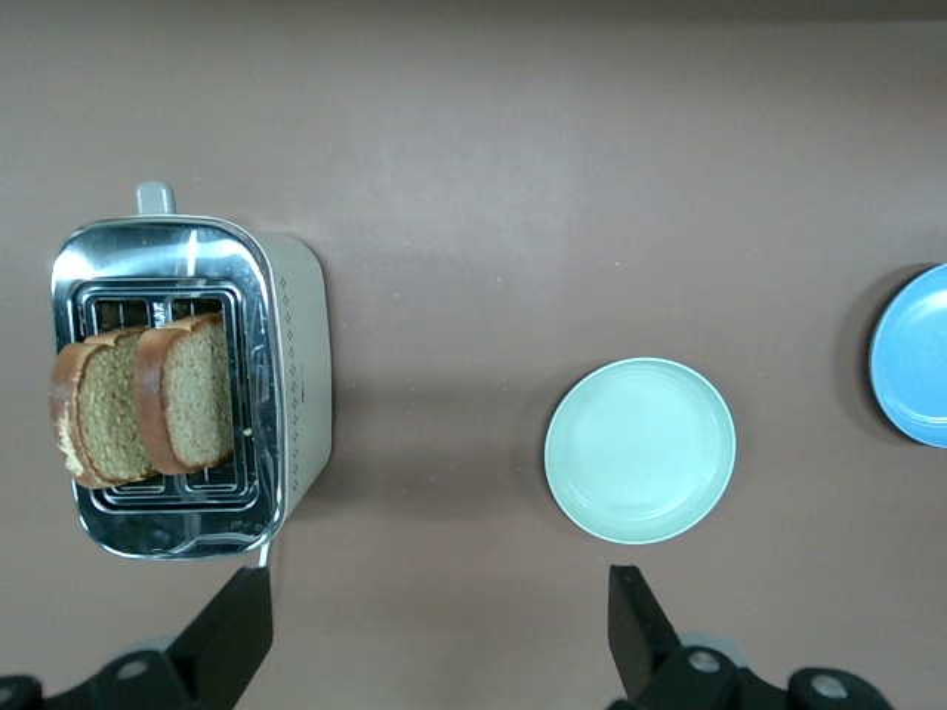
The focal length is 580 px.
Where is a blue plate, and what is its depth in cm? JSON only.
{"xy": [909, 346], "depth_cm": 59.5}
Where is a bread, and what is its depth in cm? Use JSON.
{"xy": [182, 366], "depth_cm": 37.8}
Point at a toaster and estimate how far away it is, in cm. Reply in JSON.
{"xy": [153, 266], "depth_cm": 38.8}
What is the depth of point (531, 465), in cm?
60.8
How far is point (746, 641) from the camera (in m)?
0.645
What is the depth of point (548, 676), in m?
0.642
